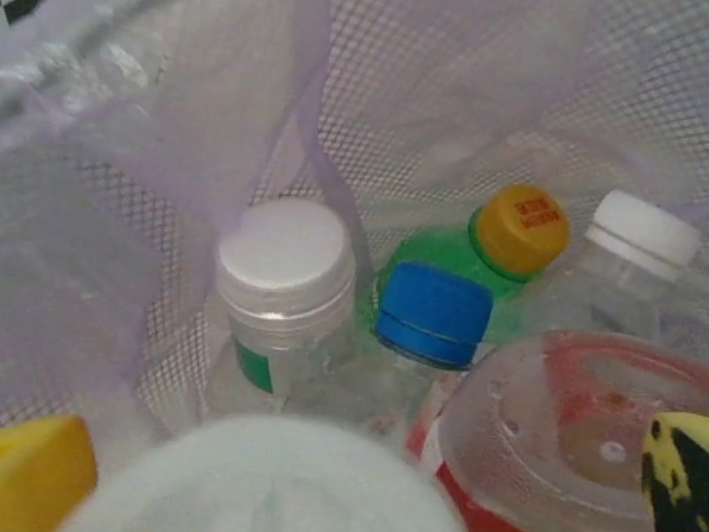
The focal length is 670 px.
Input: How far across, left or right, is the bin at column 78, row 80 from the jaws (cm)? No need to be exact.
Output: Roughly 5cm left.
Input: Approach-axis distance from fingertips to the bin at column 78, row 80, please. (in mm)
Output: 54mm or so.
